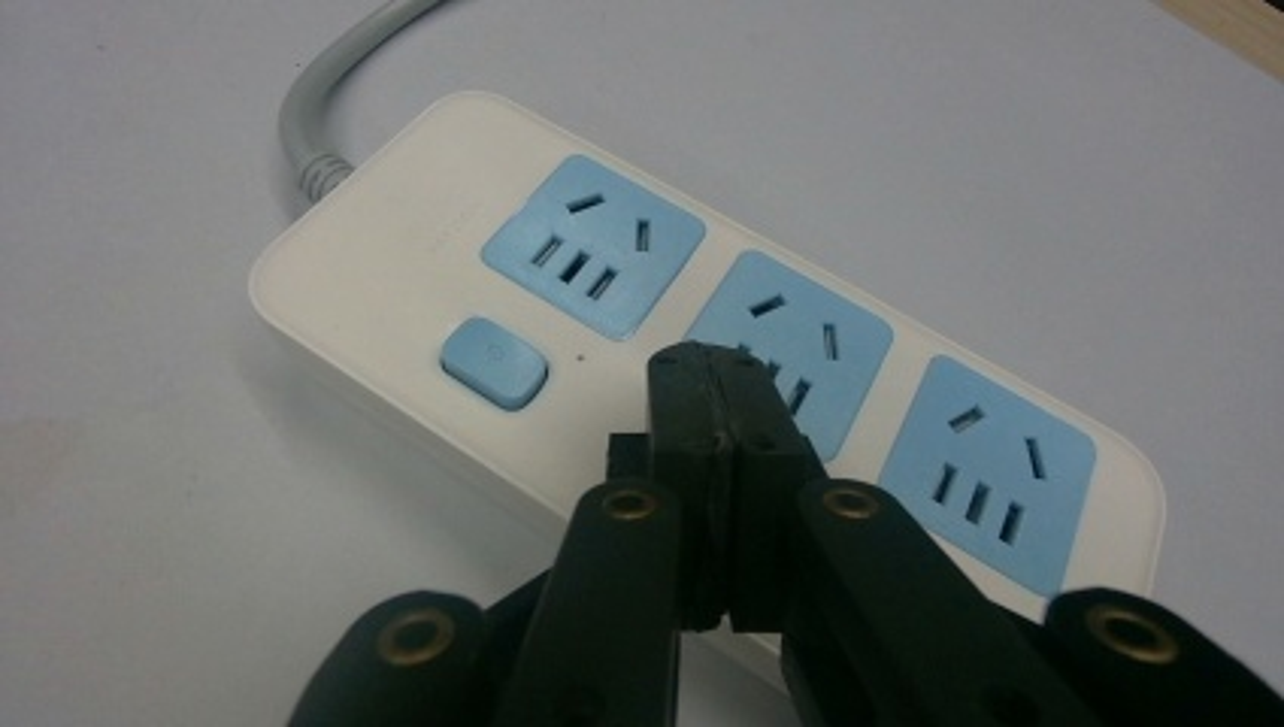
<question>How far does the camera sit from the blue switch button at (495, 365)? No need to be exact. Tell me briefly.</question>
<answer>Estimated at 11 cm.</answer>
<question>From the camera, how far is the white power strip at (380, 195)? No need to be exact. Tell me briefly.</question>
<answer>I'd estimate 13 cm.</answer>
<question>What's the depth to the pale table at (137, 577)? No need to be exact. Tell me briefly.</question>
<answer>About 12 cm.</answer>
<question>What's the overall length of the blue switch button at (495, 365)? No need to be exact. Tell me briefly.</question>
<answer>It's about 2 cm long.</answer>
